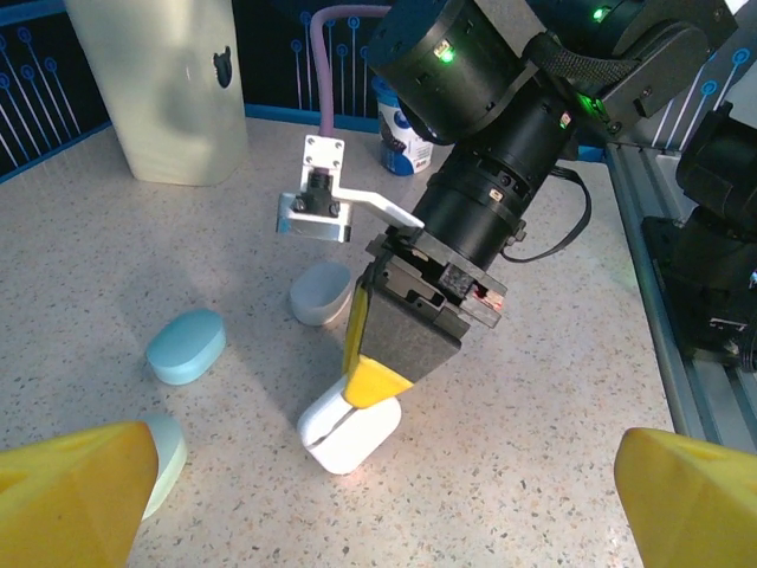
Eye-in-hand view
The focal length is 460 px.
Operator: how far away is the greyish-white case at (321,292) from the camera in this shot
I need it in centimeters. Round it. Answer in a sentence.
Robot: The greyish-white case at (321,292) is at a depth of 36 cm.
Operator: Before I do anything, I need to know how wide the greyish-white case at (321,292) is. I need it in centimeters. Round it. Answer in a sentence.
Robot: The estimated width of the greyish-white case at (321,292) is 6 cm.
